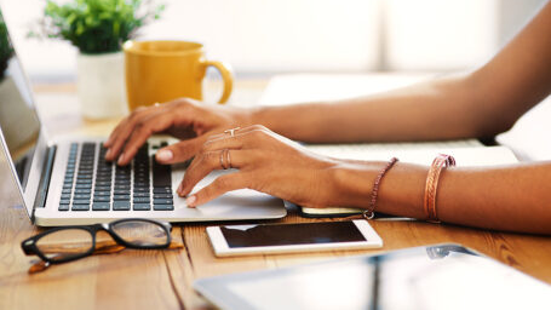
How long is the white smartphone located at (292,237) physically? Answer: approx. 0.135 m
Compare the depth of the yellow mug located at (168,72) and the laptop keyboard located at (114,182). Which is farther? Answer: the yellow mug
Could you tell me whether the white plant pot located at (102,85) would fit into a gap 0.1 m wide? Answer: yes
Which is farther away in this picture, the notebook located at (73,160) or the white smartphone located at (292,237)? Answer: the notebook
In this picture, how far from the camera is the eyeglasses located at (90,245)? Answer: approx. 0.949 m
